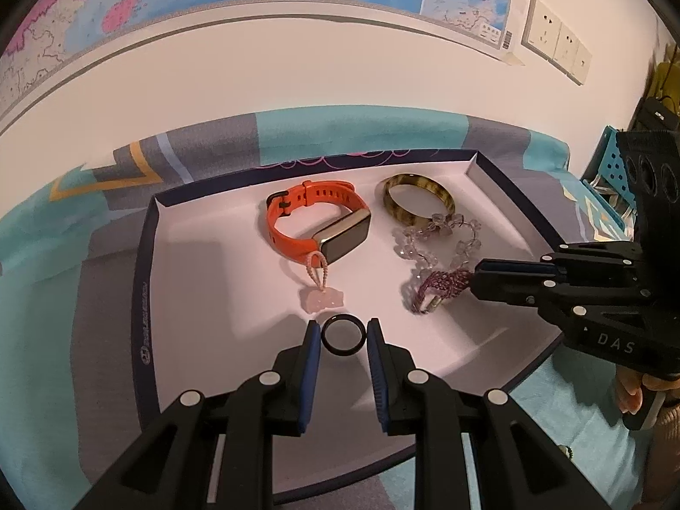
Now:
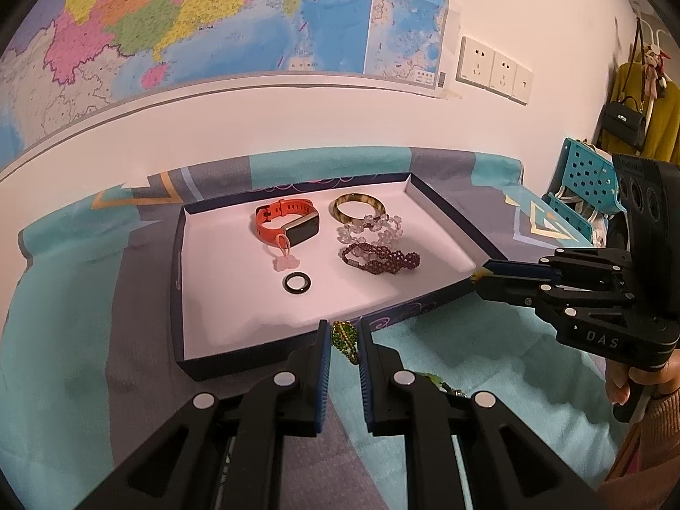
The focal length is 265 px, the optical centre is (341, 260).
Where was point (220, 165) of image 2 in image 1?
[213, 128]
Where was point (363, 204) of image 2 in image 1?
[422, 190]
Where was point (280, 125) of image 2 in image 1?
[303, 71]
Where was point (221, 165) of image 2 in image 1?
[215, 127]
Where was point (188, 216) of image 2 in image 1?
[163, 210]
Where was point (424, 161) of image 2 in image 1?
[481, 134]
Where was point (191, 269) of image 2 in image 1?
[168, 305]
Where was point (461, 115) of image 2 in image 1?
[522, 85]
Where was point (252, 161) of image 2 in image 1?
[260, 120]
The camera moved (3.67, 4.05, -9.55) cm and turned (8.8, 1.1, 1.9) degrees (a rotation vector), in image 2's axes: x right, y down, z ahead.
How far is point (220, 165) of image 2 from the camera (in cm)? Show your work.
In image 1: (213, 128)
Lens distortion: too large to triangulate
Depth ≈ 29.9 cm
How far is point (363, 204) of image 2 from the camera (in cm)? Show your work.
In image 1: (422, 190)
Lens distortion: small
Corrected for the turn = (422, 190) rotated by (-8.8, -1.1, -1.9) degrees = (413, 230)
Parallax in x = 413 - 363 = 50 px
Pixels from centre = 413 - 341 = 72 px
Depth = (focal length · move right - pixels from centre · move ahead) / parallax = (265 · 3.67 - 72 · (-9.55)) / 50 = (972.55 - (-687.6)) / 50 = 1660.15 / 50 = 33.2 cm
